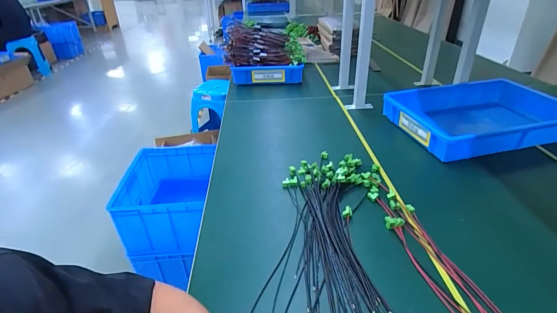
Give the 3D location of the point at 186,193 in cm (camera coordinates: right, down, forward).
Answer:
(-39.1, 15.5, 134.1)

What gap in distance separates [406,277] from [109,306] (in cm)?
40.5

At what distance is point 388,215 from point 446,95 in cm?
58.1

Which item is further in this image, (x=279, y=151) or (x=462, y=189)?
(x=279, y=151)

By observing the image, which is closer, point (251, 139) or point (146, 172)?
point (251, 139)

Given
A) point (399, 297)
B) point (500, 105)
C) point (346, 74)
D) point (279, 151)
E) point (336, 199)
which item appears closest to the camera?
point (399, 297)

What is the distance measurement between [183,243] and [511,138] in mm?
1013

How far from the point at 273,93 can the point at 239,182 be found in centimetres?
51.7

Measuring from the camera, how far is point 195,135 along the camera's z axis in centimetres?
161.8

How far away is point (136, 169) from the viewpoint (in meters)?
1.200

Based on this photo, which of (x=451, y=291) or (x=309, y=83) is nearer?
(x=451, y=291)

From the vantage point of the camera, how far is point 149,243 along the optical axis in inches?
42.97

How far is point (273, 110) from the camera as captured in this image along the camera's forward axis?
0.986m

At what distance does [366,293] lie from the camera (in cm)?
46.8

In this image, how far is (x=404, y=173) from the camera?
0.790 metres

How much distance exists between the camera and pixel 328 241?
55.0 cm

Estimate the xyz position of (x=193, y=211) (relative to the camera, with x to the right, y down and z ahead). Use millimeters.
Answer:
(-284, 182, 1056)

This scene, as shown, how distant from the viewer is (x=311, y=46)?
1529 millimetres

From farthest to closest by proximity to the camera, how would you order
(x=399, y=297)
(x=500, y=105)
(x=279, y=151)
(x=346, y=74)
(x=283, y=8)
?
(x=283, y=8) → (x=346, y=74) → (x=500, y=105) → (x=279, y=151) → (x=399, y=297)

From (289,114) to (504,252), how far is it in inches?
24.86

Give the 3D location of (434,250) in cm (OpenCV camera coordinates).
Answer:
(25.6, 15.3, 52.2)

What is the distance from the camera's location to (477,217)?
22.83 inches

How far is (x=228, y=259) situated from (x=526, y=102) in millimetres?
980
